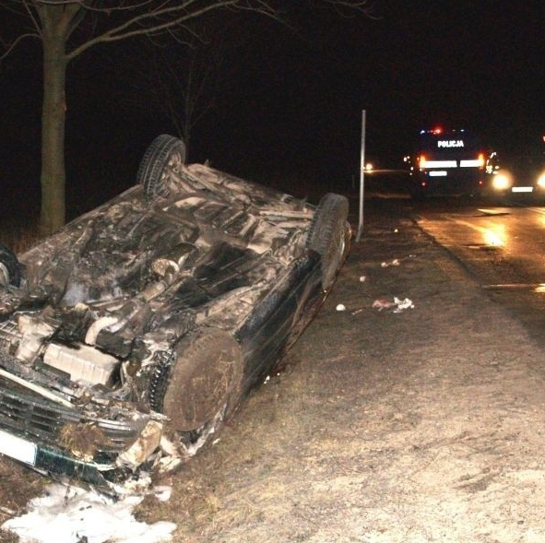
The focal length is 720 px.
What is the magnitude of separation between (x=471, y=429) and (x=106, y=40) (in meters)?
8.23

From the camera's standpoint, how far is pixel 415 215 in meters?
16.9

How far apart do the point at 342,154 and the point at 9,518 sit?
48.7 metres

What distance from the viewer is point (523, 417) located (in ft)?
15.0

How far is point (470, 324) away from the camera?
22.3ft

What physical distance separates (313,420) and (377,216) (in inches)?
486

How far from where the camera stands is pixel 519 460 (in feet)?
13.2

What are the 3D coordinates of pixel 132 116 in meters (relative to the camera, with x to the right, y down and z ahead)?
(-8.64, -9.55, 44.37)

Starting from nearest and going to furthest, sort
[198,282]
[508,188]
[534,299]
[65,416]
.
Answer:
[65,416], [198,282], [534,299], [508,188]

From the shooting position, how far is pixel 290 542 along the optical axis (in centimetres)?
345

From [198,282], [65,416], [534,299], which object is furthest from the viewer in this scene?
[534,299]

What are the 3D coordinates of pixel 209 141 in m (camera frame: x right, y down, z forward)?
(-4.09, -8.48, 46.92)

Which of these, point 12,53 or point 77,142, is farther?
point 77,142

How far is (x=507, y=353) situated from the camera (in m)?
5.86

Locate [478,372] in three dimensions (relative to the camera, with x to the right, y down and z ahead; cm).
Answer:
(156, 77, 547)

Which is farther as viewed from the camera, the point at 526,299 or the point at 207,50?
the point at 207,50

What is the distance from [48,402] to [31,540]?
673 mm

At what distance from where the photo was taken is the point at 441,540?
11.0ft

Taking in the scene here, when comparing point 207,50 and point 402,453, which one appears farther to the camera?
point 207,50

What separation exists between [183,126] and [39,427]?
75.8 ft

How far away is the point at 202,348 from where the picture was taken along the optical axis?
13.1ft

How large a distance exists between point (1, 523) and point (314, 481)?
1.68m

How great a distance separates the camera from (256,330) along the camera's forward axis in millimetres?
4602
